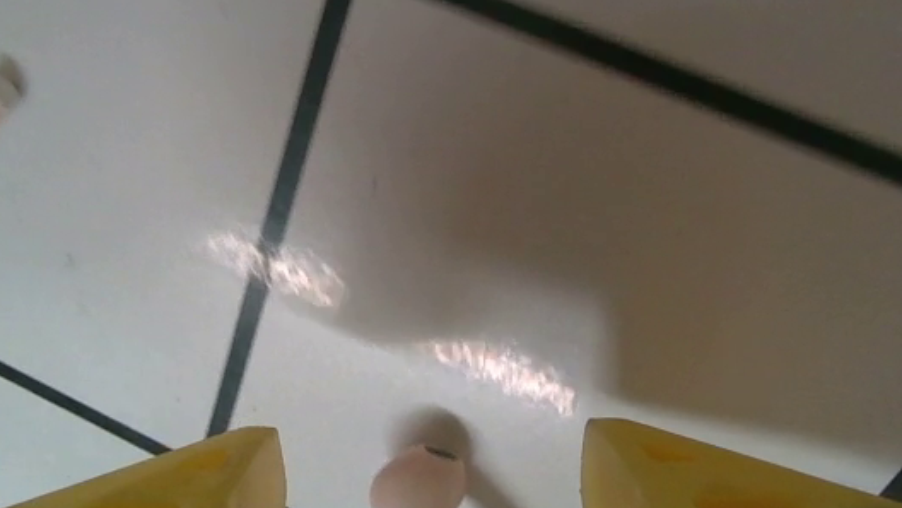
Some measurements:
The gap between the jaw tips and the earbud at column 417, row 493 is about 1.9 centimeters.
